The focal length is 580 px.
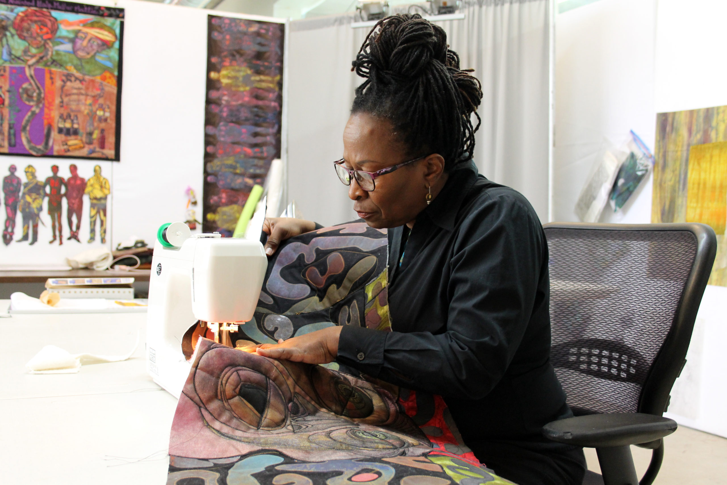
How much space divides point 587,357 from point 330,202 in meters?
2.62

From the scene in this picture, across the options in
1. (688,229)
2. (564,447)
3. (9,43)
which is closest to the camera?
(564,447)

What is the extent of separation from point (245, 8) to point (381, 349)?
4.34 metres

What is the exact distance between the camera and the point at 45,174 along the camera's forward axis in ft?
11.4

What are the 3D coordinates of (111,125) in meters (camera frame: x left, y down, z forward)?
(1.56, -0.73, 3.61)

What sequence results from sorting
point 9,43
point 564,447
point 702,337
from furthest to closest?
point 9,43
point 702,337
point 564,447

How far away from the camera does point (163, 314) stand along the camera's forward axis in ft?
4.16

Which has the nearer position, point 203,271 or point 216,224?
point 203,271

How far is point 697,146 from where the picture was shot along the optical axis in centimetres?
286

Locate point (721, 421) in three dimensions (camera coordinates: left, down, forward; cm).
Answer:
(-171, 85, 278)

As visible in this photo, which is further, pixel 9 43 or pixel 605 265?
pixel 9 43

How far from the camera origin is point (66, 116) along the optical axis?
3.52 metres

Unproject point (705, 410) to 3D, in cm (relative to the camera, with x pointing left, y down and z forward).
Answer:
(-168, 82, 285)

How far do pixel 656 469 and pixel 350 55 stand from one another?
122 inches

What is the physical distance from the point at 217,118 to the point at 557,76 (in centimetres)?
221

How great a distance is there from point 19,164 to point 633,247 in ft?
11.2

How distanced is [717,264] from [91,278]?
9.67ft

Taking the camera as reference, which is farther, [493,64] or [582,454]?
[493,64]

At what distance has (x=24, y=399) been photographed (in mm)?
1113

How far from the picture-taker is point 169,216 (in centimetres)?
374

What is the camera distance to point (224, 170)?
12.7 feet

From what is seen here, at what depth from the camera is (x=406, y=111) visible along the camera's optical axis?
1.08 meters

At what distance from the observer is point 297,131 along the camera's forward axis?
383cm
